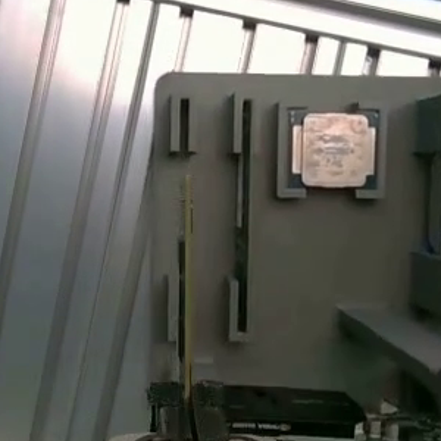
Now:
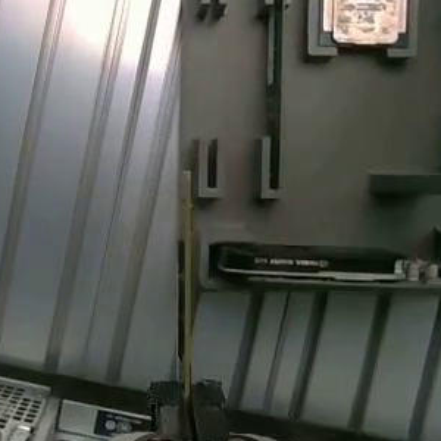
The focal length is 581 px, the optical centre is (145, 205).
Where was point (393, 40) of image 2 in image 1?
[361, 183]
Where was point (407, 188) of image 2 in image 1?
[371, 341]
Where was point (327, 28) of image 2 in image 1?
[296, 171]
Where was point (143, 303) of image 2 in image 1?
[116, 431]
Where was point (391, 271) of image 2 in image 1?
[351, 435]
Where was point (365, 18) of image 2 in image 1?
[333, 162]
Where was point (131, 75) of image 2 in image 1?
[104, 210]
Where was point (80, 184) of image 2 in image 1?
[54, 316]
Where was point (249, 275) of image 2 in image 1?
hidden
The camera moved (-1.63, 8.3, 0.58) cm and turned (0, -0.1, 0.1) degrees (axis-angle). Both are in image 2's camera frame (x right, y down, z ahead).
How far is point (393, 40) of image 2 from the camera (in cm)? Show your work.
In image 1: (361, 183)
Lens distortion: small
Without the rotation = (361, 183) rotated by (0, 0.1, -0.1) degrees = (362, 183)
Disparity in y = 183 - 40 = 143 px
Pixels from centre = 183 - 205 = -22 px
Depth = (focal length · move down - pixels from centre · move ahead) / disparity = (581 · 8.3 - (-22) · 0.58) / 143 = (4822.3 - (-12.76)) / 143 = 4835.06 / 143 = 33.8 cm
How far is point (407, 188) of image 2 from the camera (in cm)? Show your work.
In image 1: (371, 341)
Lens distortion: small
Without the rotation = (371, 341) rotated by (0, 0.1, -0.1) degrees = (372, 341)
Disparity in y = 341 - 188 = 153 px
Pixels from centre = 341 - 205 = 136 px
Depth = (focal length · move down - pixels from centre · move ahead) / disparity = (581 · 8.3 - 136 · 0.58) / 153 = (4822.3 - 78.88) / 153 = 4743.42 / 153 = 31.0 cm
